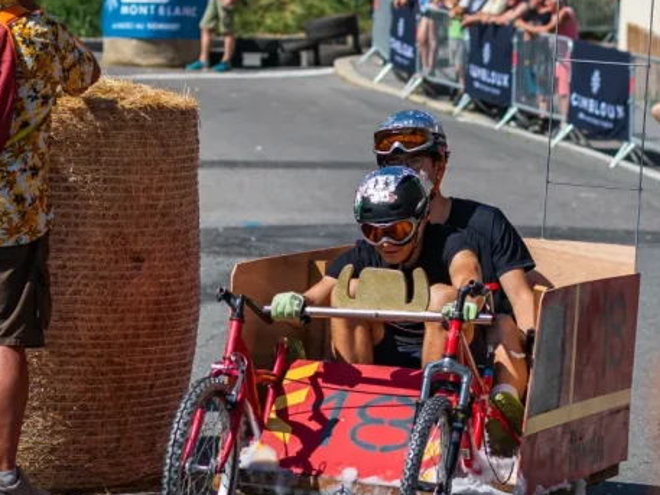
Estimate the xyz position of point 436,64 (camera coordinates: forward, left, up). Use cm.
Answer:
(2705, -136, 233)

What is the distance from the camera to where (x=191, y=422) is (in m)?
6.51

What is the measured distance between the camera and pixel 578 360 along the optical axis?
7.30 metres

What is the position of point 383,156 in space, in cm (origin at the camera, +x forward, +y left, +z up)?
(773, -19, 33)

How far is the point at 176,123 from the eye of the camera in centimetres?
773

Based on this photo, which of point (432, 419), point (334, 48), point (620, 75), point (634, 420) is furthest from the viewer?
point (334, 48)

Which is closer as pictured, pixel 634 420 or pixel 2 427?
pixel 2 427

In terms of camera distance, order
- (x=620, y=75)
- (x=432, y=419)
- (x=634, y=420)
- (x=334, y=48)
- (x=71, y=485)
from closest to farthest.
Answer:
(x=432, y=419) < (x=71, y=485) < (x=634, y=420) < (x=620, y=75) < (x=334, y=48)

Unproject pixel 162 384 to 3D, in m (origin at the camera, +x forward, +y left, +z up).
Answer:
(7.85, 0.62, -0.51)

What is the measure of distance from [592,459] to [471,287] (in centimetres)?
107

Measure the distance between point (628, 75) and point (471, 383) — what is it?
1532 cm

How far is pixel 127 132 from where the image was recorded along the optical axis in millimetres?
7560

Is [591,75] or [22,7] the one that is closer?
[22,7]

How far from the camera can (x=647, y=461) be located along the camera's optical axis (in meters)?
8.80

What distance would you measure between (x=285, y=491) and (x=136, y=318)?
1.08m

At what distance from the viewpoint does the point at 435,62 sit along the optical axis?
88.9ft

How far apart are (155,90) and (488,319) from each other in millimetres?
1739

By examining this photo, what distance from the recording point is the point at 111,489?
778cm

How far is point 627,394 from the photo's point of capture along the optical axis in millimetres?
7835

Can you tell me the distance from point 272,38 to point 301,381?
26.6 m

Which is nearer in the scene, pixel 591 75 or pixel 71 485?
pixel 71 485

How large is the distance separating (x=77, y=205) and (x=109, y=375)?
0.64 m

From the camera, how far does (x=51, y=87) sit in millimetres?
7143
